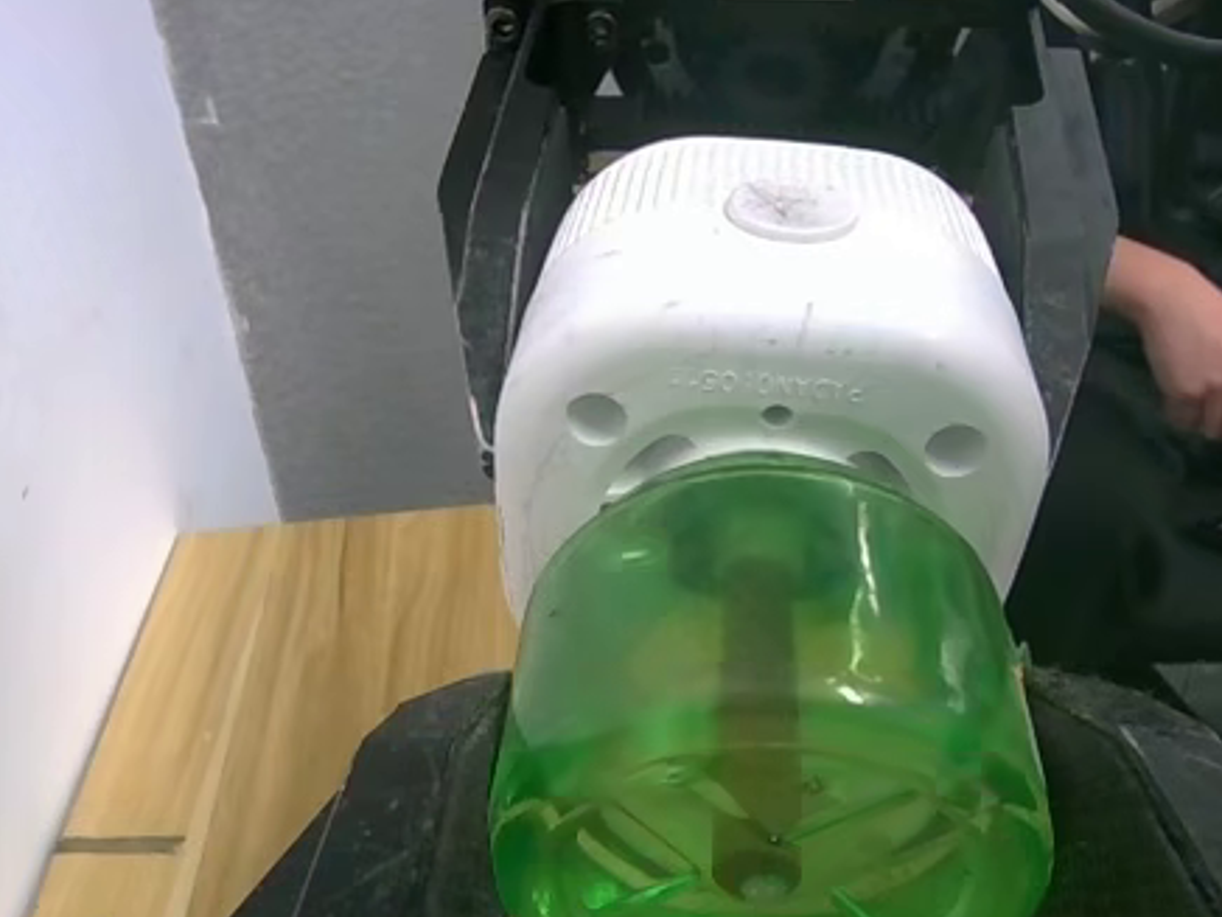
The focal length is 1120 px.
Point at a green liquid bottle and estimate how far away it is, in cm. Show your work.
Location: (769, 797)
Endpoints: (505, 736), (1030, 736)
Apparent size = 1030 − 505 = 525 px
Physical size ≈ 3.7 cm
Distance = focal length × physical size / apparent size = 1120 × 3.7 / 525 = 7.9 cm
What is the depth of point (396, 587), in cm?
52.0
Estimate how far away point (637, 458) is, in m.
0.099
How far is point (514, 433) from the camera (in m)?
0.104
